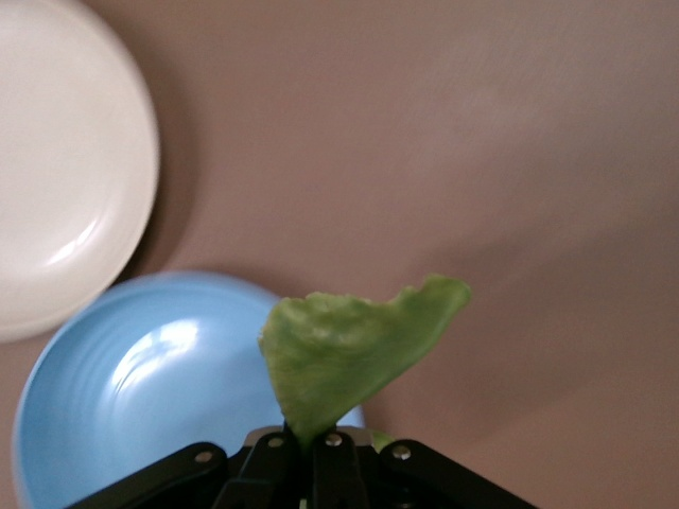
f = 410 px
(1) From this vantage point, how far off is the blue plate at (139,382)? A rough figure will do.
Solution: Measured from the camera, the blue plate at (139,382) is 246mm away.
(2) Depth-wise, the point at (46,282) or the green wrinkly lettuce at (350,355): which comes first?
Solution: From the camera's viewpoint, the closer of the point at (46,282) and the green wrinkly lettuce at (350,355) is the green wrinkly lettuce at (350,355).
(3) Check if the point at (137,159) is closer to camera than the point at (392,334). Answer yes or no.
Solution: No.
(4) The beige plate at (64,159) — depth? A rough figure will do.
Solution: The beige plate at (64,159) lies at roughly 242mm from the camera.
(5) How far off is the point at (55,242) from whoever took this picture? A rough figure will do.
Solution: The range from the camera to the point at (55,242) is 245mm.
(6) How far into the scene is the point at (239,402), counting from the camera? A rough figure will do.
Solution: From where the picture was taken, the point at (239,402) is about 241mm away.
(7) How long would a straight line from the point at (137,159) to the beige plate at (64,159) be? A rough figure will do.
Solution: The straight-line distance between the point at (137,159) and the beige plate at (64,159) is 48mm.
